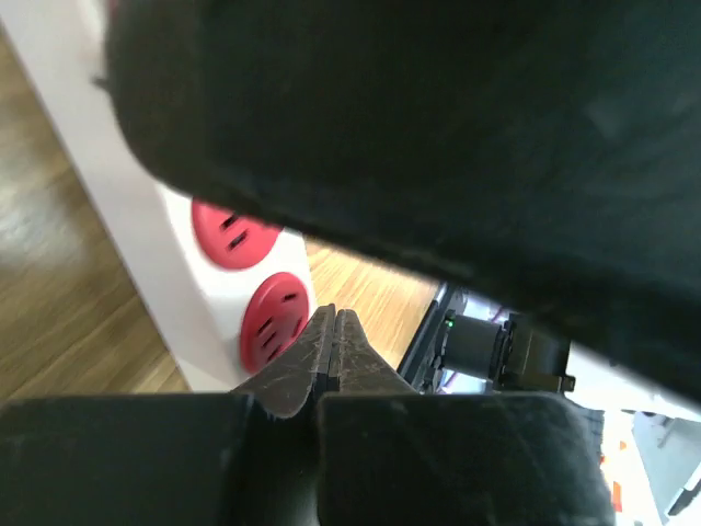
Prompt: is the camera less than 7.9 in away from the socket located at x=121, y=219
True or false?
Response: True.

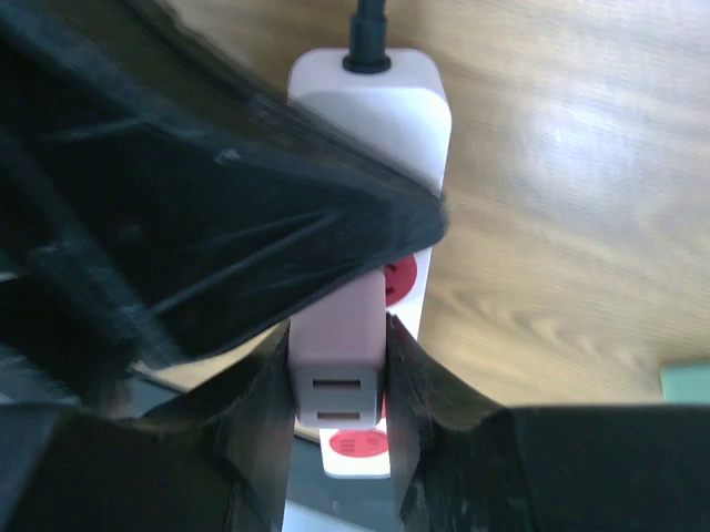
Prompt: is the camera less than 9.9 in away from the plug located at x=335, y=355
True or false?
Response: True.

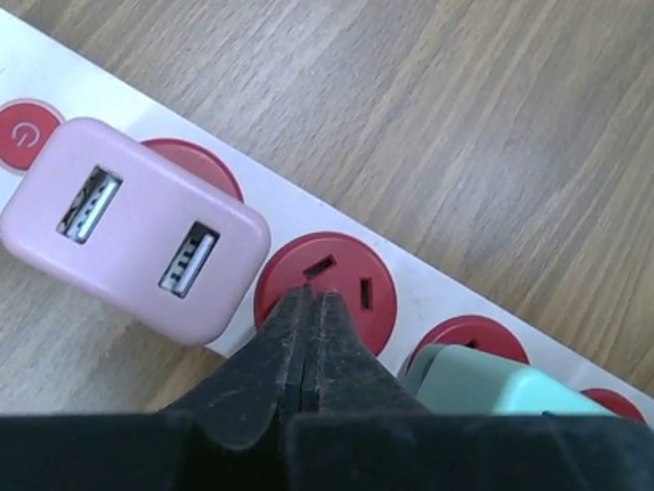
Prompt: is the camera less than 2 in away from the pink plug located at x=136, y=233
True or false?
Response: False.

